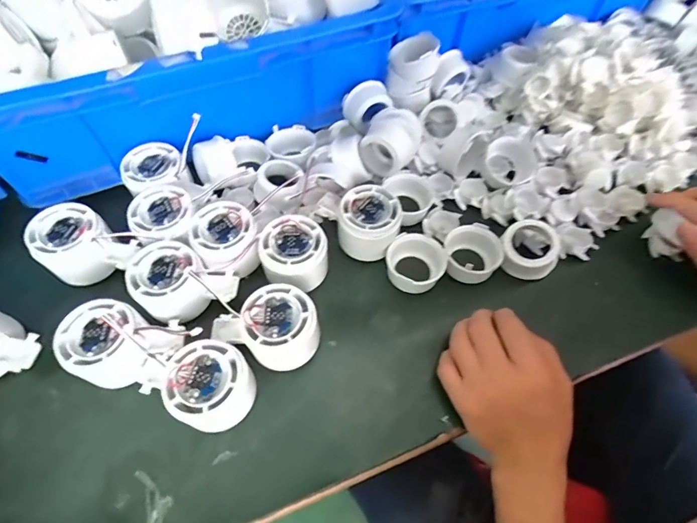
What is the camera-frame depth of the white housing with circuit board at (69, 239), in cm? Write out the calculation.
Edges: (24, 232), (111, 232)
Actual size across the view ≈ 7.9 cm
Apparent size = 111 − 24 = 87 px
Focal length ≈ 400 px
Distance from the camera = focal length × actual size / apparent size = 400 × 7.9 / 87 = 36.3 cm
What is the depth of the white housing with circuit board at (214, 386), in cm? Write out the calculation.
Edges: (160, 388), (256, 388)
Actual size across the view ≈ 7.3 cm
Apparent size = 256 − 160 = 96 px
Distance from the camera = focal length × actual size / apparent size = 400 × 7.3 / 96 = 30.4 cm
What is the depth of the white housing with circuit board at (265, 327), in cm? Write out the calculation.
Edges: (212, 327), (320, 327)
Actual size across the view ≈ 8.9 cm
Apparent size = 320 − 212 = 108 px
Distance from the camera = focal length × actual size / apparent size = 400 × 8.9 / 108 = 33.0 cm
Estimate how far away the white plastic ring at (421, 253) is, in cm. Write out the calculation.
Edges: (384, 258), (448, 258)
Actual size across the view ≈ 6.0 cm
Apparent size = 448 − 384 = 64 px
Distance from the camera = focal length × actual size / apparent size = 400 × 6.0 / 64 = 37.5 cm
